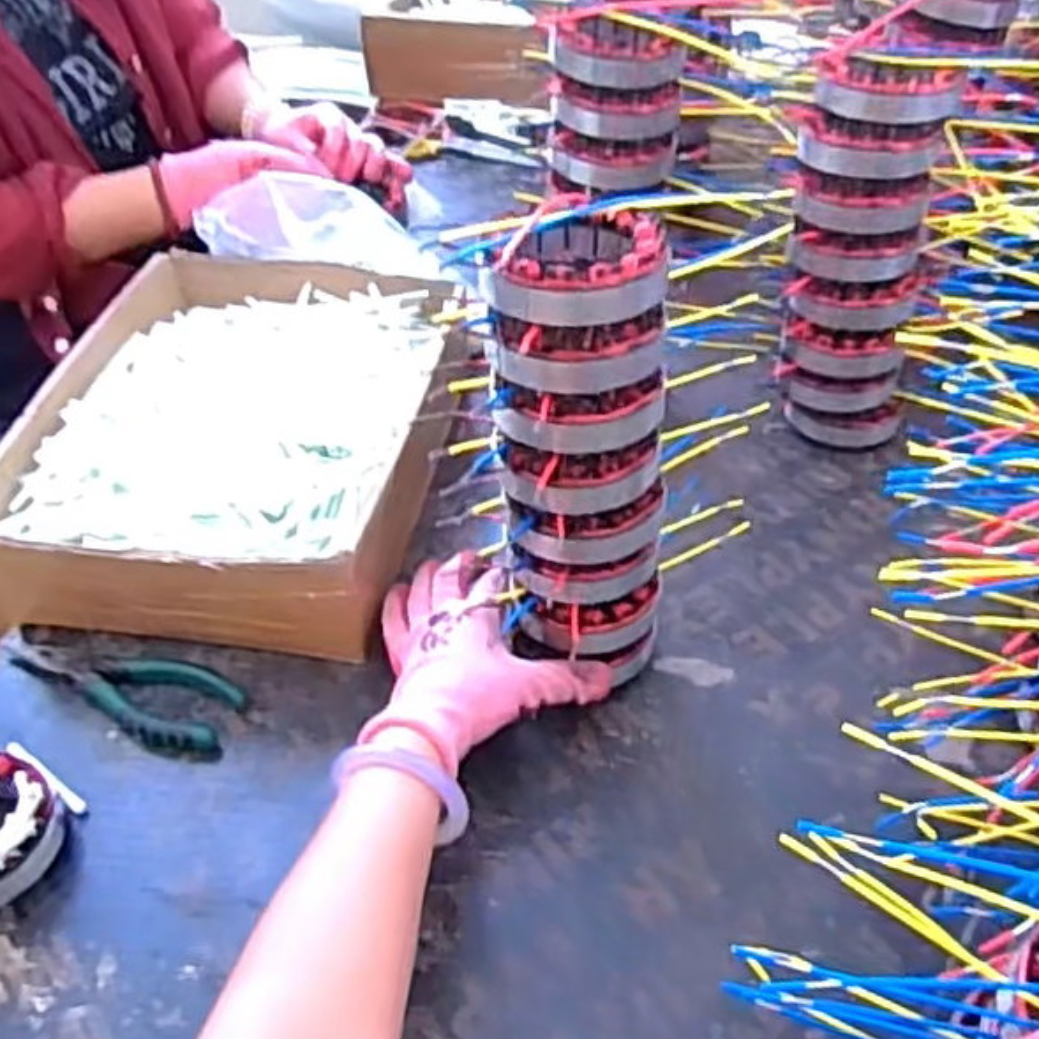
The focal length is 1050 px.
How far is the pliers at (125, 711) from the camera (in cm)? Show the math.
Edges: (8, 658), (246, 711)
Actual size across the view ~ 14.6 cm
Size in the image = sqrt((246 - 8)**2 + (711 - 658)**2) = 244 px
Depth = focal length * actual size / size in the image = 1050 * 14.6 / 244 = 62.8 cm
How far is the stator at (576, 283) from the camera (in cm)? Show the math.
Edges: (487, 283), (667, 283)
Actual size across the view ~ 8.4 cm
Size in the image = 667 - 487 = 180 px
Depth = focal length * actual size / size in the image = 1050 * 8.4 / 180 = 49.0 cm
